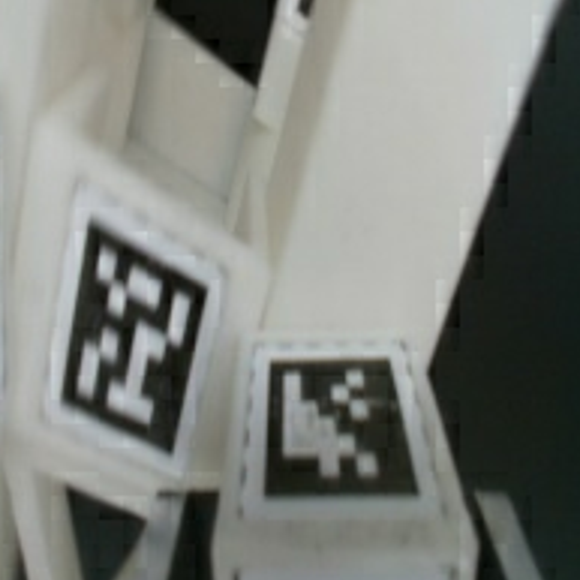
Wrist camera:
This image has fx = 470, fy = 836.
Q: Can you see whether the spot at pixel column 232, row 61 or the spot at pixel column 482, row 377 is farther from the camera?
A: the spot at pixel column 482, row 377
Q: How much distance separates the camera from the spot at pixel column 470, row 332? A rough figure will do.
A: 0.21 m
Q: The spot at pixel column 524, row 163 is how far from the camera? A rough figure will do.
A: 0.20 m
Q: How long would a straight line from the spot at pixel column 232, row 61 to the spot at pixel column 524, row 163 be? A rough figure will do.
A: 0.12 m
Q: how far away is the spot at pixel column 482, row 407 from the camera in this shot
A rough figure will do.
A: 0.21 m
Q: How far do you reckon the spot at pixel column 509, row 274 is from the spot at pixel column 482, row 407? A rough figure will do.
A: 0.04 m
